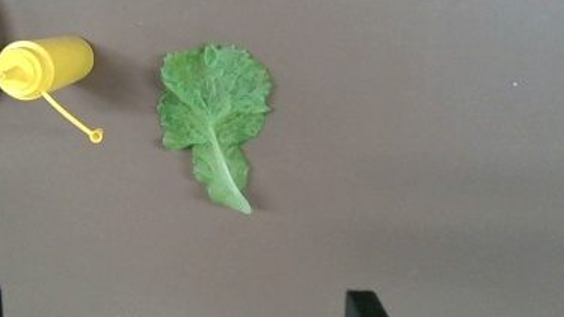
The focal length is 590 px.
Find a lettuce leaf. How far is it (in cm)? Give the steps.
Pixel: (214, 107)
Edges: (198, 182), (223, 45)
Size in pixels = sqrt((223 - 198)^2 + (182 - 45)^2) = 139 px
True size ≈ 14.1 cm
Distance from the camera = focal length * true size / size in pixels = 590 * 14.1 / 139 = 59.8 cm
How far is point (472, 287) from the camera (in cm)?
62.6
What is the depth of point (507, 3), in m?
0.579
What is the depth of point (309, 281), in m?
0.633
